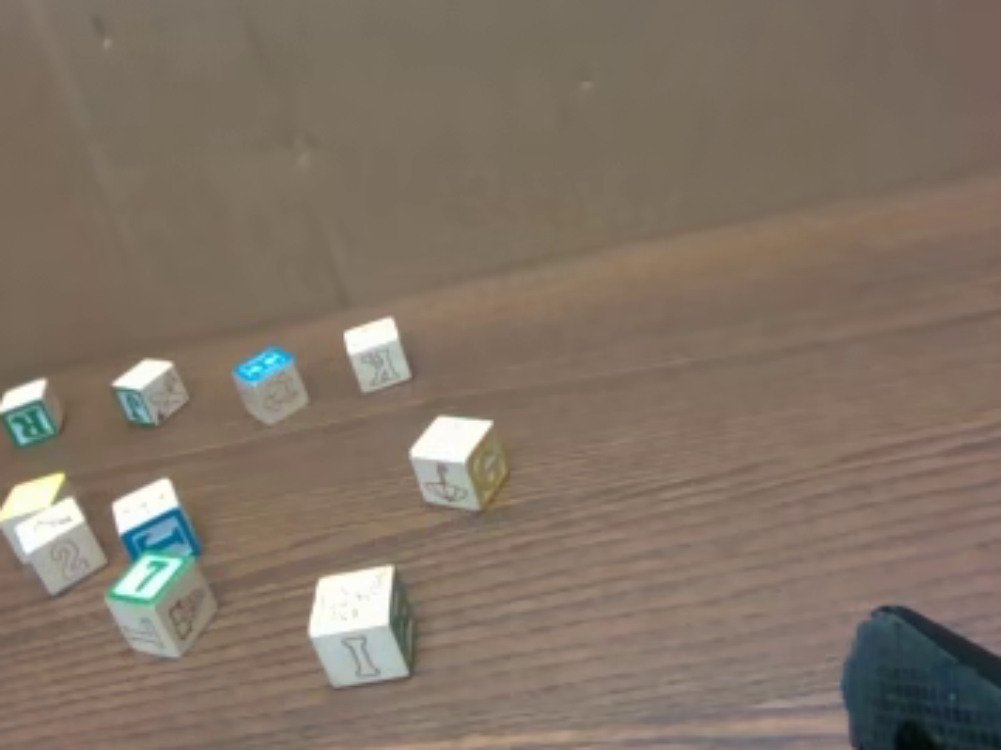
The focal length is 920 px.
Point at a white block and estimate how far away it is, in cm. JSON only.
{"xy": [359, 624], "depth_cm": 32.6}
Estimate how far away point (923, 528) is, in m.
0.329
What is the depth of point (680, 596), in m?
0.334
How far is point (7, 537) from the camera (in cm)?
50.9
